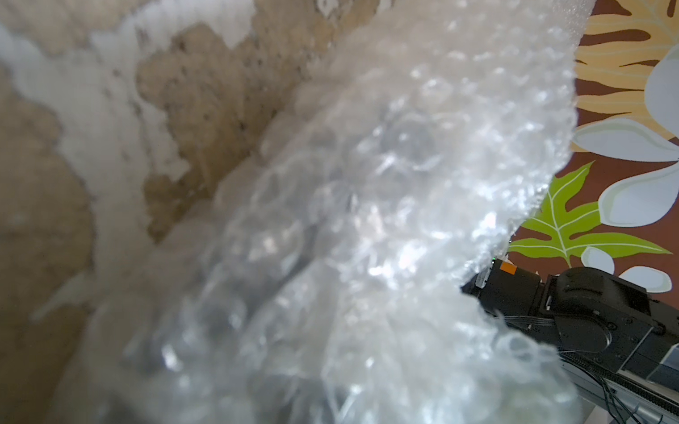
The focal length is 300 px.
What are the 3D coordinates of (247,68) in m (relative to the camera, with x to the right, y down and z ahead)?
(-0.022, -0.032, 0.068)

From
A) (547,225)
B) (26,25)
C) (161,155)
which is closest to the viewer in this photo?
(26,25)

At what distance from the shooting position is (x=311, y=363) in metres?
0.06

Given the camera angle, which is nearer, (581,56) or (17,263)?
(17,263)

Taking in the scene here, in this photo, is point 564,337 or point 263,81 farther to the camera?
point 564,337

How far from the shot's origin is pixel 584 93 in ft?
1.86

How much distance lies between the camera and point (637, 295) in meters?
0.34

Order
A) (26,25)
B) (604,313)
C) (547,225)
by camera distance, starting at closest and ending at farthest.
(26,25) → (604,313) → (547,225)

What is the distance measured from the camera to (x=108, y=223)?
0.06 m

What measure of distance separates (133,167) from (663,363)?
0.45 m

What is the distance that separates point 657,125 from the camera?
0.54 meters

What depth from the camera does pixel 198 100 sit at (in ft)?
0.20

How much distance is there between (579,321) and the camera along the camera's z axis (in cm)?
33.8

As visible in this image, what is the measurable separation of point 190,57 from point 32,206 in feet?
0.12

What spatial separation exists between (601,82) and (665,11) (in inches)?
4.36

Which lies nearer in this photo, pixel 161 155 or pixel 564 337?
pixel 161 155

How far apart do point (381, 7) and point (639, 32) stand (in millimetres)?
657

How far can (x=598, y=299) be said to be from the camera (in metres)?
0.33

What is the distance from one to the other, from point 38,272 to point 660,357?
0.45 meters

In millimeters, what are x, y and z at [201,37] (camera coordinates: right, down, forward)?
(-28, -34, 57)

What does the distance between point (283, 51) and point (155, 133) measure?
0.04m

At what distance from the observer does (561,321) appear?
34.7 centimetres

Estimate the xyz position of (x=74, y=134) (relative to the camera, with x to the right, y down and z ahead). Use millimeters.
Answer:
(-45, -12, 46)
